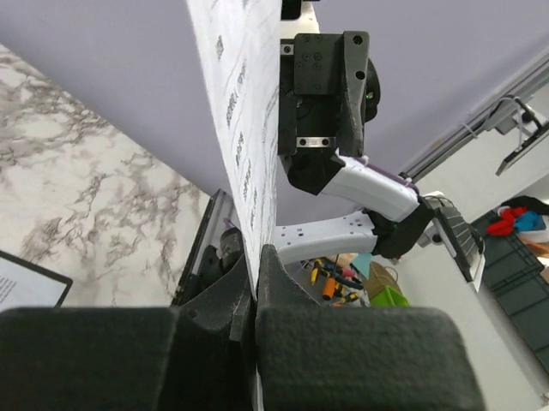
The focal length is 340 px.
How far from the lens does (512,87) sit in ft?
2.203

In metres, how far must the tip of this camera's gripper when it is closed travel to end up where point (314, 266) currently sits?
0.801

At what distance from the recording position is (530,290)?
1946 millimetres

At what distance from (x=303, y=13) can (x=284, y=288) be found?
278 mm

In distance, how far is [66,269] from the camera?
1.483 feet

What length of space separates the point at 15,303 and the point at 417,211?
1.820 ft

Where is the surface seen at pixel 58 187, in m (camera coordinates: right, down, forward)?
(-0.345, -0.034, 0.525)

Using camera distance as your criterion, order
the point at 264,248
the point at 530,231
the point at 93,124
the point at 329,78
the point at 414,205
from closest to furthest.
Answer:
the point at 264,248 → the point at 329,78 → the point at 414,205 → the point at 93,124 → the point at 530,231

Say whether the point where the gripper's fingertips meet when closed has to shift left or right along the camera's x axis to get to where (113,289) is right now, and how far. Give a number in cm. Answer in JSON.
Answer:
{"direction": "left", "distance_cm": 23.0}

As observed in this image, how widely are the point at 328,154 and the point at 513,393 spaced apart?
215.2 cm

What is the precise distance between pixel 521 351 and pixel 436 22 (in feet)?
6.586

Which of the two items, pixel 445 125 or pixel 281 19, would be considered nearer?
pixel 281 19

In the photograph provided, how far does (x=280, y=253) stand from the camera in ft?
1.769

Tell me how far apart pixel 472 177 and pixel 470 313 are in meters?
1.121

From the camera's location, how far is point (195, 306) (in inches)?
3.19

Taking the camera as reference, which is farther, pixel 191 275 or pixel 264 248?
pixel 191 275

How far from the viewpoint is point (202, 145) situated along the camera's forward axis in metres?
0.783

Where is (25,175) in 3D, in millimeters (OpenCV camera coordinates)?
(-378, -52, 498)

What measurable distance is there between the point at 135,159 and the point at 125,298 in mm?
329

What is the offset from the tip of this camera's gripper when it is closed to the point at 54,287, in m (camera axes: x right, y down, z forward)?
(-0.277, 0.080, 0.274)

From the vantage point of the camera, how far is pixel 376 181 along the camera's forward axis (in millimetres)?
480

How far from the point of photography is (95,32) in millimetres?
650

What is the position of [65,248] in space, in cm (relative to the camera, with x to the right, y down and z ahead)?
(-29.9, 5.5, 47.0)

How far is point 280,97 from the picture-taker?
11.30 inches

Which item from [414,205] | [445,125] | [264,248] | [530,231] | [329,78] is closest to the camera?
[264,248]

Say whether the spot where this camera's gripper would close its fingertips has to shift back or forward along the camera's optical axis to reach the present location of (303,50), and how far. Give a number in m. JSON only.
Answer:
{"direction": "forward", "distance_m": 0.124}

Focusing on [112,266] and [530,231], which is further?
[530,231]
